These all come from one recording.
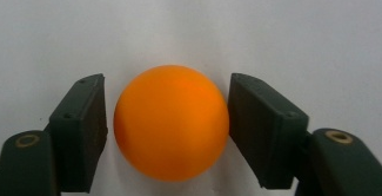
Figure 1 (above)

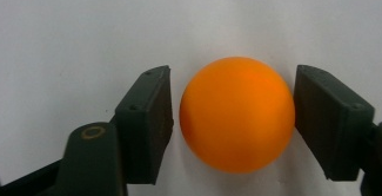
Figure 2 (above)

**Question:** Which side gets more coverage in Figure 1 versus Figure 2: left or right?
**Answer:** right

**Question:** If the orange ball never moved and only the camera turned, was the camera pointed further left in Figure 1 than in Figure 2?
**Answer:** no

